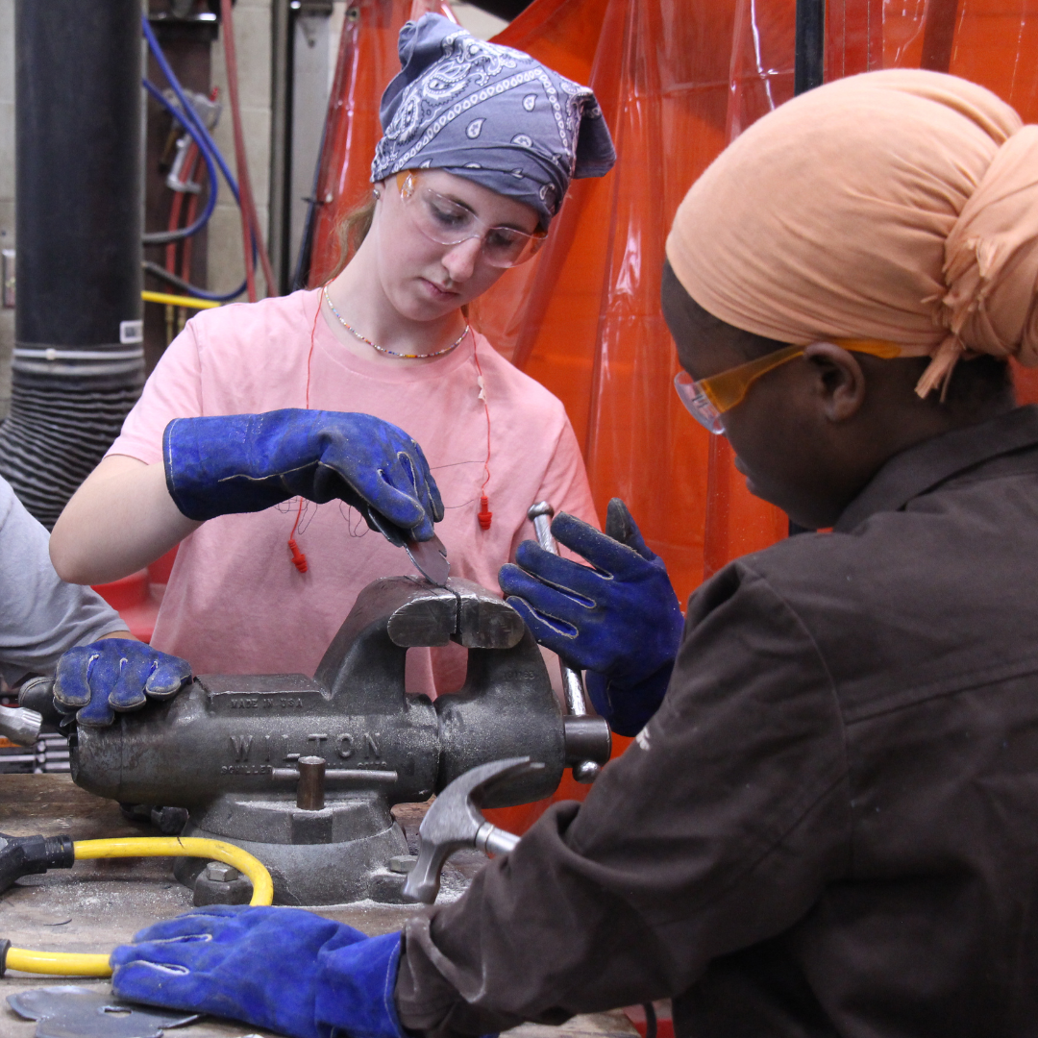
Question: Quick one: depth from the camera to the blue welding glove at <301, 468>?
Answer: It's roughly 56.0 in from the lens.

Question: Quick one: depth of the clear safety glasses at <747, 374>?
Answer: It's roughly 42.5 in from the lens.

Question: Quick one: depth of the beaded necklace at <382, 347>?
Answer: It's roughly 66.4 in from the lens.

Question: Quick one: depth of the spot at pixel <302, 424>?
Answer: It's roughly 56.3 in from the lens.

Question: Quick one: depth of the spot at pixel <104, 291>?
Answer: It's roughly 85.8 in from the lens.

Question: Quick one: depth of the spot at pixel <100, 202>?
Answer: It's roughly 84.6 in from the lens.

